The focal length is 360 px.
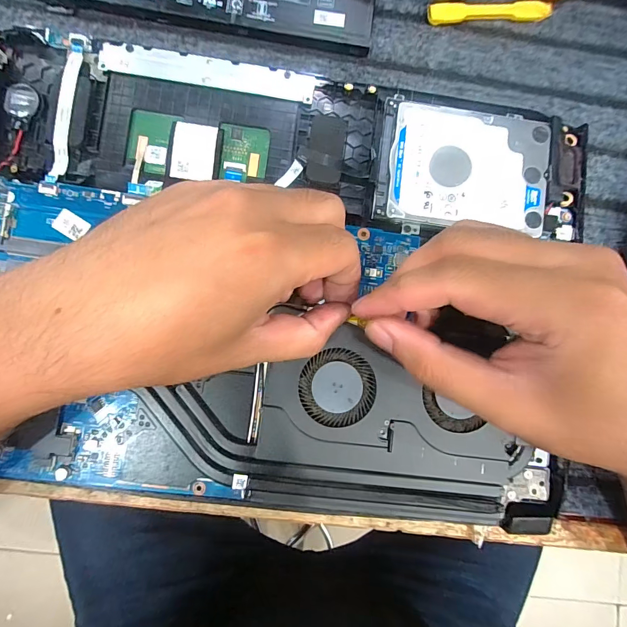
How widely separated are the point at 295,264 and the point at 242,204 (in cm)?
2.7

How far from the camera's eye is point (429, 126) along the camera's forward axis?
21.4 centimetres

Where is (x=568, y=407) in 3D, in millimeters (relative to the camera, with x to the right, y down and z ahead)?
(90, 33, 129)

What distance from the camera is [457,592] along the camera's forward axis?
421mm

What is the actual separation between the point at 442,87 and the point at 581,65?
0.317 feet

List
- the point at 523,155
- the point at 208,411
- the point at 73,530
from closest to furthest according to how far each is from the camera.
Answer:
the point at 208,411 → the point at 523,155 → the point at 73,530

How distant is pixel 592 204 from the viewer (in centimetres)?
24.0

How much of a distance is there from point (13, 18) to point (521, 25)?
1.049 ft

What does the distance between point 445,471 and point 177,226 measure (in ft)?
0.597

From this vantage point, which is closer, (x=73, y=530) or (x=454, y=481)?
(x=454, y=481)

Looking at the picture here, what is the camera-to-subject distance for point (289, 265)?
4.96 inches

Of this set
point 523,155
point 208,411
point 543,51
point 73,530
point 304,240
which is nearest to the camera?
point 304,240

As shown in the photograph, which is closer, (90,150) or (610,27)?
(90,150)

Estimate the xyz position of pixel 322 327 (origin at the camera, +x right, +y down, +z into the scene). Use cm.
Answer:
(0.4, 0.7, 16.9)

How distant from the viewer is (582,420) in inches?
5.10

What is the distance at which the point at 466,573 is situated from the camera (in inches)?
16.90

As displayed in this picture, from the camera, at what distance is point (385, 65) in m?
0.237

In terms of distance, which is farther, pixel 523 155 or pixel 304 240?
pixel 523 155

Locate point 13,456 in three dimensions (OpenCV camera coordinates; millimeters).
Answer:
(-158, 76, 186)

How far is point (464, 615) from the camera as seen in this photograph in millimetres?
415

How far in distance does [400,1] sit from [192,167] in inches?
6.98

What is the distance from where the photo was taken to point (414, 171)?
21.3cm

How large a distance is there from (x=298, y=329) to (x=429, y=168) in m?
0.128
